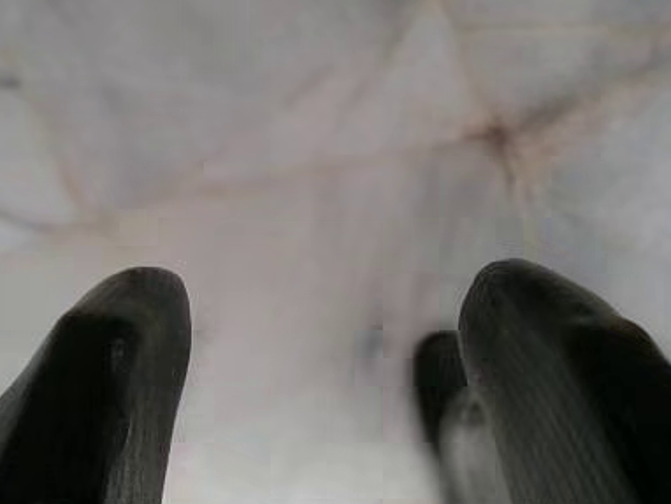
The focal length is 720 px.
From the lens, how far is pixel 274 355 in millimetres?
660

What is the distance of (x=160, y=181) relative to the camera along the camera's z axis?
2.163ft

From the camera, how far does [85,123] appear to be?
665 mm

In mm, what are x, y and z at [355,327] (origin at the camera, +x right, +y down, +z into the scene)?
(17, 69, 661)

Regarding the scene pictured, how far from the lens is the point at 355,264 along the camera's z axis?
662 mm

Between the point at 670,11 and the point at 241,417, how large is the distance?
21.10 inches

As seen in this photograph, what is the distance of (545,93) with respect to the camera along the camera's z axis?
0.66m

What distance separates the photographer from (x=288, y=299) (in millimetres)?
661

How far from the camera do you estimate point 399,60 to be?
2.177ft

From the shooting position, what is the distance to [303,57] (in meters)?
0.66

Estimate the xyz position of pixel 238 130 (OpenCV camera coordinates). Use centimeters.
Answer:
(-9.2, -11.3, 66.1)

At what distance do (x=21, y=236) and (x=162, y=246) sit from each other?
0.465 ft

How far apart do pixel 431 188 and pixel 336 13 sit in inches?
7.32

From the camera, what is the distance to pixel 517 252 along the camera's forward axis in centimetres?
66.3

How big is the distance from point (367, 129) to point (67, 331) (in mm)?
604

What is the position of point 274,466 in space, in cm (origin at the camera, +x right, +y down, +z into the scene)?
(-5.7, 19.8, 65.9)

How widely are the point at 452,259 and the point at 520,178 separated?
9.6 centimetres

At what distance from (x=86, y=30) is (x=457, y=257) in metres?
0.42
